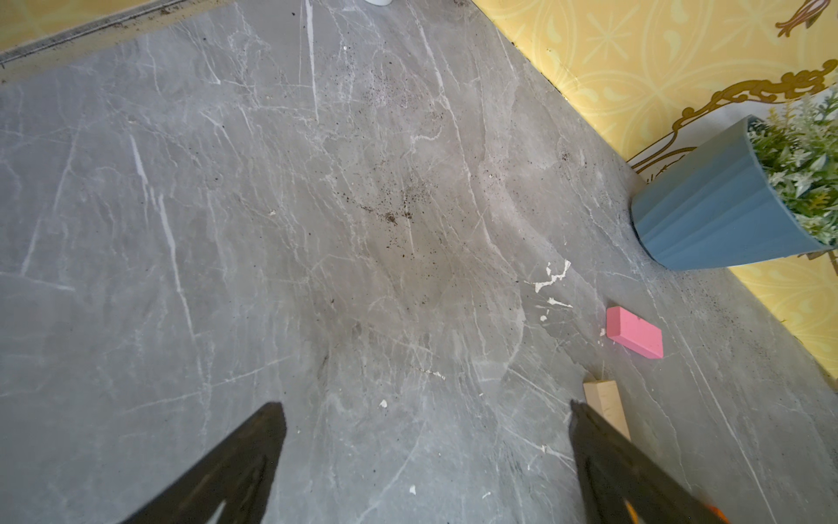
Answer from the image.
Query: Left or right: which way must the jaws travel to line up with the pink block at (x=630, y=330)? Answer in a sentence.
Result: The lateral correction needed for the pink block at (x=630, y=330) is to the right.
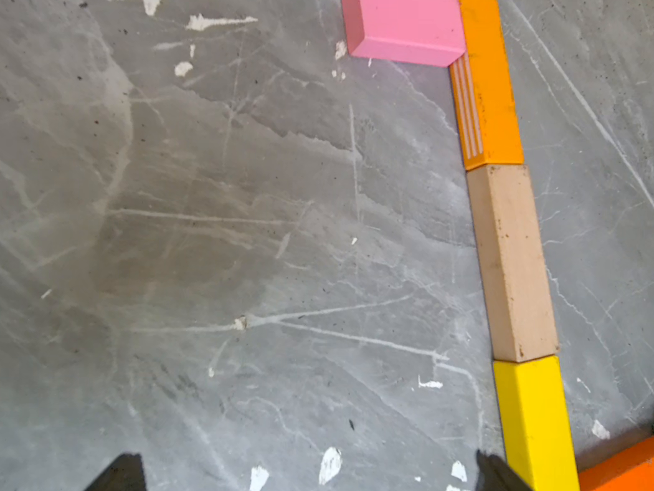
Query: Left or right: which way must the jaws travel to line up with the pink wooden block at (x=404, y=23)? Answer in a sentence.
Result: The lateral correction needed for the pink wooden block at (x=404, y=23) is to the right.
